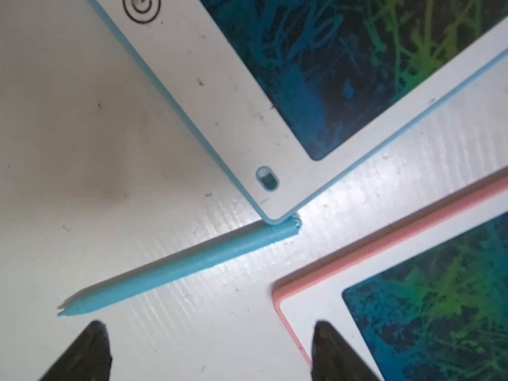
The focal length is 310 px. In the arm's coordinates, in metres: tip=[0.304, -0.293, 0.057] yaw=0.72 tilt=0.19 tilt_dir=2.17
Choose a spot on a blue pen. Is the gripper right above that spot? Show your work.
Blue pen: at (265, 235)
Going straight down, the gripper lands at: (208, 259)
Error right in the image ≈ 0.025 m
Error up in the image ≈ 0.012 m
Image right, in the arm's axes = (cos(yaw), sin(yaw)) = (cos(0.72), sin(0.72)) = (0.752, 0.659)
Image up, in the arm's axes = (-sin(yaw), cos(yaw)) = (-0.659, 0.752)
Move = error right · image right + error up · image up = 0.025 · (0.752, 0.659) + 0.012 · (-0.659, 0.752) = (0.011, 0.025) m
Goal = tip + move = (0.304, -0.293) + (0.011, 0.025) = (0.315, -0.268) m
Length of the move = √(0.011² + 0.025²) = 0.027 m
Lined up (within 0.02 m)? 0.027 ≥ 0.02, so no
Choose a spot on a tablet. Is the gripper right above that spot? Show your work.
Tablet: at (304, 15)
Going straight down, the gripper lands at: (208, 259)
Error right in the image ≈ 0.034 m
Error up in the image ≈ 0.092 m
Image right, in the arm's axes = (cos(yaw), sin(yaw)) = (cos(0.72), sin(0.72)) = (0.752, 0.659)
Image up, in the arm's axes = (-sin(yaw), cos(yaw)) = (-0.659, 0.752)
Move = error right · image right + error up · image up = 0.034 · (0.752, 0.659) + 0.092 · (-0.659, 0.752) = (-0.035, 0.092) m
Goal = tip + move = (0.304, -0.293) + (-0.035, 0.092) = (0.269, -0.201) m
Length of the move = √((-0.035)² + 0.092²) = 0.098 m
Lined up (within 0.02 m)? 0.098 ≥ 0.02, so no
